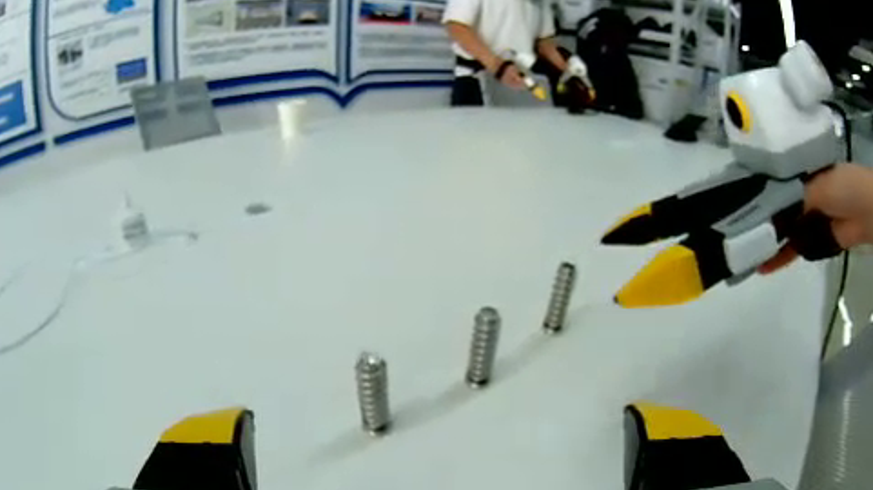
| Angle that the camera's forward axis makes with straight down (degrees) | 62 |
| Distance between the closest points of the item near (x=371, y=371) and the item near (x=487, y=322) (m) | 0.058 |
